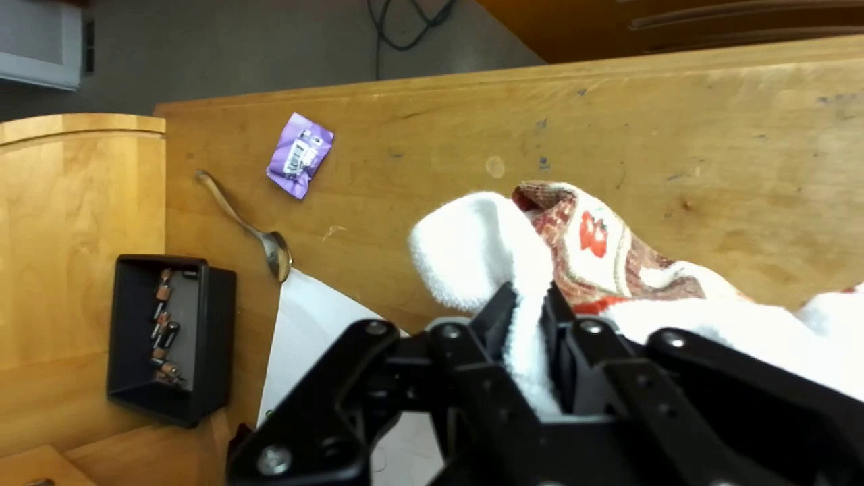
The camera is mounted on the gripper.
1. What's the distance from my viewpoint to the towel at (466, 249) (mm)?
168
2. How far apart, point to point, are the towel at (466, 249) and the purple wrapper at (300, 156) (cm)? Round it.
32
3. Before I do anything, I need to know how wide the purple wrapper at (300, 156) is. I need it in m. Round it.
0.04
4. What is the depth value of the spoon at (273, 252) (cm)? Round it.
49
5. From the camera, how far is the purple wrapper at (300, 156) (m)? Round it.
0.45
